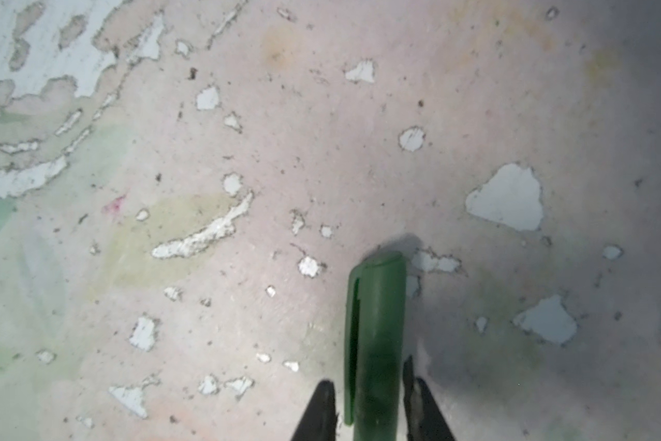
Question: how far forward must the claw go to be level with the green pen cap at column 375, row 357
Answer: 0.8 cm

